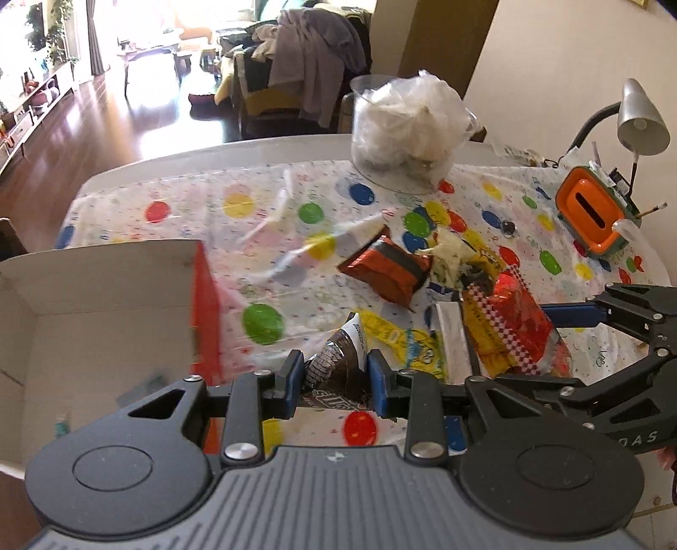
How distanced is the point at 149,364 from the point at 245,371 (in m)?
0.106

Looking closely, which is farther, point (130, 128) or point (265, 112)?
point (130, 128)

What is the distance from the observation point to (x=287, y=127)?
1871 mm

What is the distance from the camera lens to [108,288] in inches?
11.01

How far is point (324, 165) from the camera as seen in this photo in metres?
0.535

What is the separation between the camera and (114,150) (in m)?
1.742

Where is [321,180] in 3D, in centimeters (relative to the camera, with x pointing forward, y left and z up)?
(50.7, 2.1, 16.8)

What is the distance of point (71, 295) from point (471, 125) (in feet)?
2.111

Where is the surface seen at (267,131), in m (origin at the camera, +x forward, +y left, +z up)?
(1.873, 0.436, 0.983)

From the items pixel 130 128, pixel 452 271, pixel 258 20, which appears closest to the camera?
pixel 452 271

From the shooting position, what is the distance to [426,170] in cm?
50.6

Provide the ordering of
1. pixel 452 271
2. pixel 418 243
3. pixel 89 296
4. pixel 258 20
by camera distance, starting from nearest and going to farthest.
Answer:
1. pixel 89 296
2. pixel 452 271
3. pixel 418 243
4. pixel 258 20

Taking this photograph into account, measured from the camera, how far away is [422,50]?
178.0 centimetres

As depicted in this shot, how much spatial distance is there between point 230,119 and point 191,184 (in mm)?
1975

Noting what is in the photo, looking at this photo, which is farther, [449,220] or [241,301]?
[449,220]

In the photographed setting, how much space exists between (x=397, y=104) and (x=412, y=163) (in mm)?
117

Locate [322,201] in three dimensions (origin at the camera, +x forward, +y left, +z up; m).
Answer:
(0.475, 0.018, 0.123)

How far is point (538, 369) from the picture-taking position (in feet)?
0.462

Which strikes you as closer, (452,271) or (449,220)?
(452,271)

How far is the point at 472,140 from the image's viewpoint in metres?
0.805

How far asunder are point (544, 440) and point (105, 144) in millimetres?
2715

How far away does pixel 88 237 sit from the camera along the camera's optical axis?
14.45 inches

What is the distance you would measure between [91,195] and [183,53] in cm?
351.6
